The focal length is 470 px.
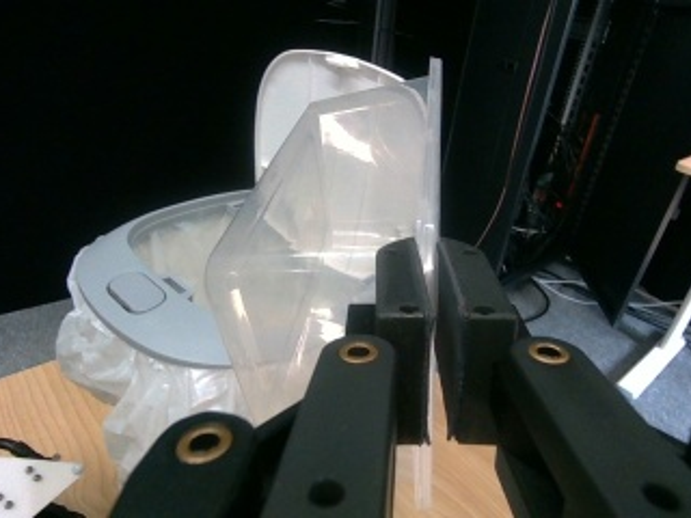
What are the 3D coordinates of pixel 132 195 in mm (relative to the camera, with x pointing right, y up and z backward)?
(-575, 173, -1316)

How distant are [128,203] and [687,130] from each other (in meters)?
1.593

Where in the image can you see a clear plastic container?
[342, 227]

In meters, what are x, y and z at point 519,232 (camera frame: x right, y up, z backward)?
(0.679, 0.105, -1.786)

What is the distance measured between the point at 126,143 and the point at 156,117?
0.101m

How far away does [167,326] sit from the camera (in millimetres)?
251

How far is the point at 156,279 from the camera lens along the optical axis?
0.283 m

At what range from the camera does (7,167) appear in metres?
1.116

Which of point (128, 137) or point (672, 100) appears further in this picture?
point (672, 100)

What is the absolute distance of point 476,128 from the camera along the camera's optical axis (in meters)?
1.399

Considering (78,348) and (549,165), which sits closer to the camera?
(78,348)

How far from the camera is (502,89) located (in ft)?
4.308

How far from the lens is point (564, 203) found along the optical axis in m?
1.959

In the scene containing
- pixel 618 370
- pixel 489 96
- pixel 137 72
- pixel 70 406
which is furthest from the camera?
pixel 618 370

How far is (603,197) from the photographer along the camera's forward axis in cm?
175.7

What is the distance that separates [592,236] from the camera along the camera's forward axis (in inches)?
71.52

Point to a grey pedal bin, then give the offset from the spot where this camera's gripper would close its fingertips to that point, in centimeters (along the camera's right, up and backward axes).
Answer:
[167, 292], offset (-11.7, -1.3, -16.1)

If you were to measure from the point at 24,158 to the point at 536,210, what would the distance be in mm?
1711

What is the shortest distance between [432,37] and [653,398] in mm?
1339
